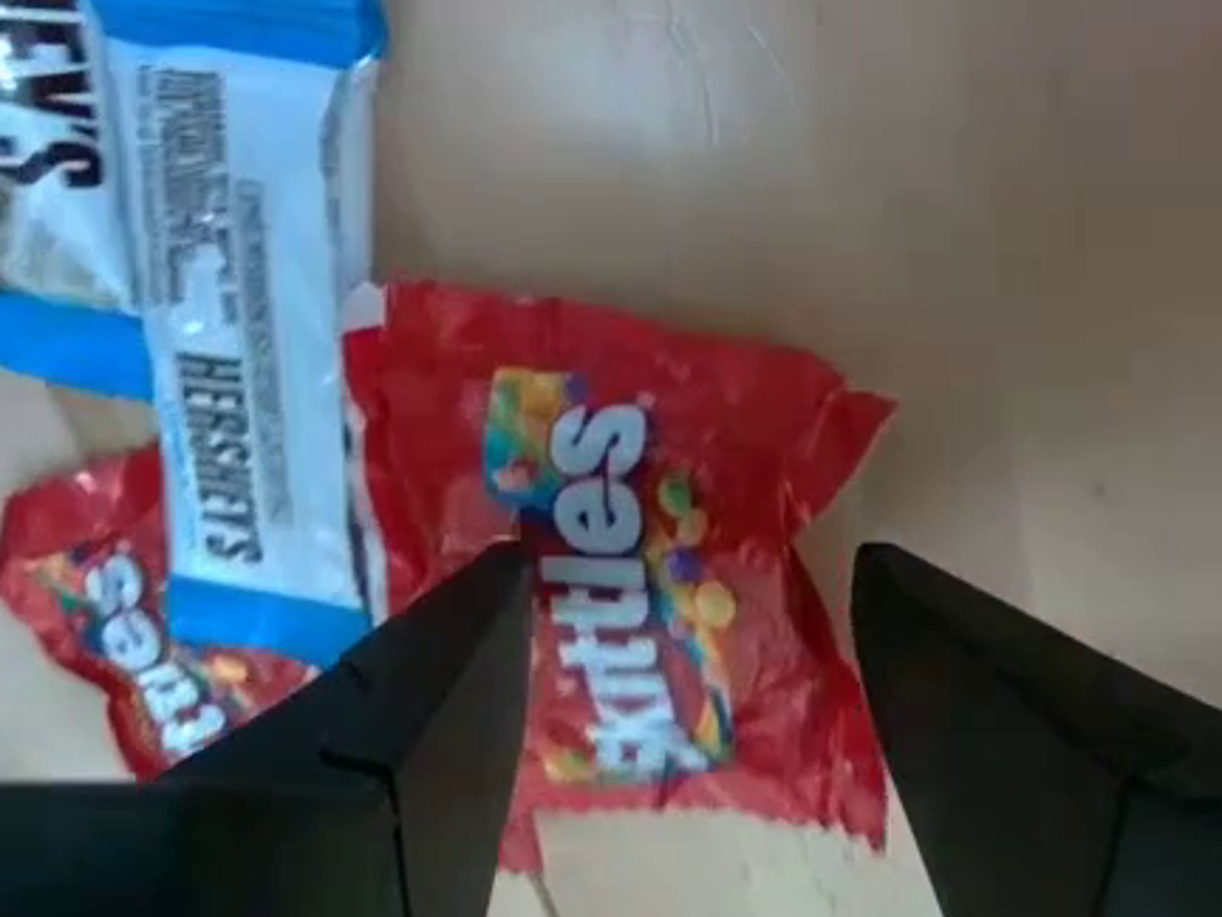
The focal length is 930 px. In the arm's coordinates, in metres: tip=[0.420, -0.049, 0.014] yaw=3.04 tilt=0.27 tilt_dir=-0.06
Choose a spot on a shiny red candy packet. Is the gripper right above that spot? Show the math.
Shiny red candy packet: pixel (623, 440)
Going straight down, the gripper lands at: (717, 593)
Error right in the picture ~ -0.011 m
Error up in the picture ~ 0.019 m
Picture right, in the arm's axes = (cos(yaw), sin(yaw)) = (cos(3.04), sin(3.04)) = (-0.995, 0.101)
Picture up, in the arm's axes = (-sin(yaw), cos(yaw)) = (-0.101, -0.995)
Move = error right * picture right + error up * picture up = -0.011 * (-0.995, 0.101) + 0.019 * (-0.101, -0.995) = (0.009, -0.020) m
Target = tip + move = (0.420, -0.049) + (0.009, -0.020) = (0.429, -0.069) m
Length of the move = sqrt(0.009**2 + (-0.020)**2) = 0.022 m
Lined up (within 0.02 m)? 0.022 >= 0.02, so no
